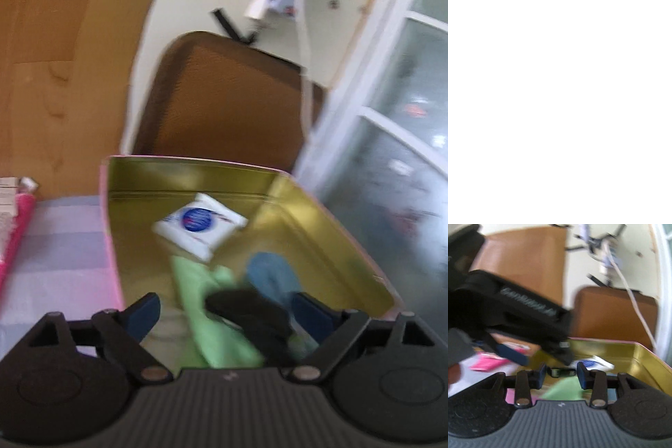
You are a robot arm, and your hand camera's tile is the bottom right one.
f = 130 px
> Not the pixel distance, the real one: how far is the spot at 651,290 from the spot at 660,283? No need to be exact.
6 centimetres.
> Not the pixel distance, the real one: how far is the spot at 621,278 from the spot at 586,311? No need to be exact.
20 centimetres.
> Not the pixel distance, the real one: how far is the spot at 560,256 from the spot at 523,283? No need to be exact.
19 centimetres.
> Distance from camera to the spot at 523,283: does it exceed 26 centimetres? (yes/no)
Yes.
